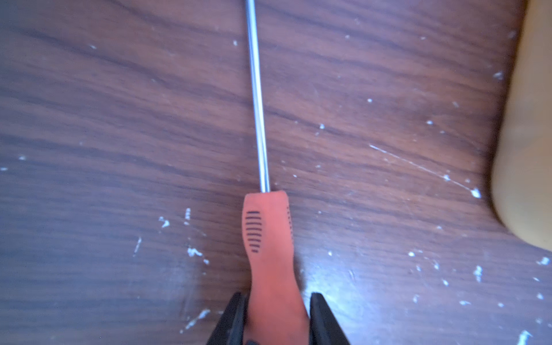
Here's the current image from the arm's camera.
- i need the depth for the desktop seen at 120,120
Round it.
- 8 cm
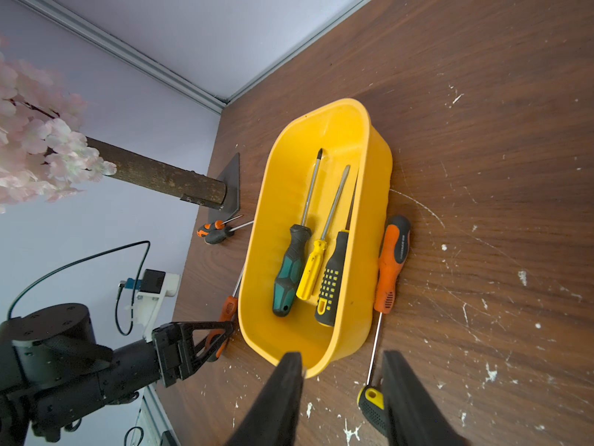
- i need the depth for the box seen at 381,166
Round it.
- 24 cm
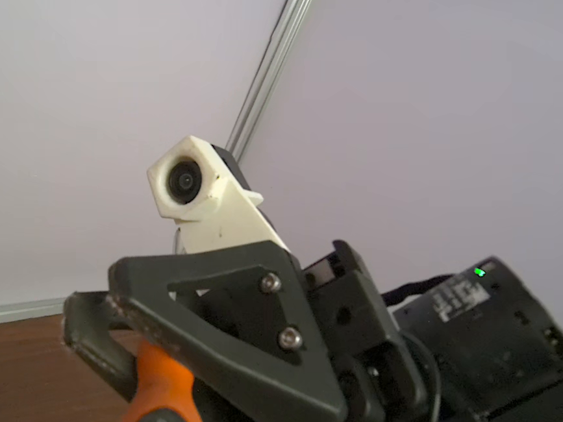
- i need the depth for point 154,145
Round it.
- 68 cm
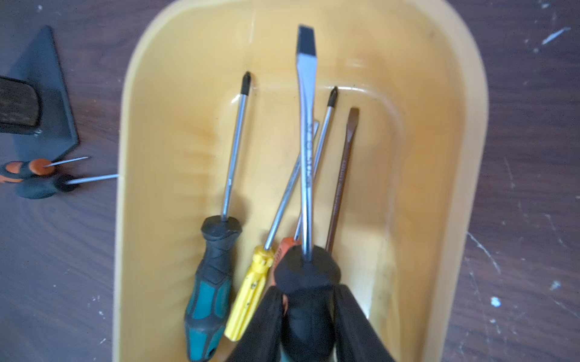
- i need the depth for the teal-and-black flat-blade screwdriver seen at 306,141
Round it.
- 7 cm
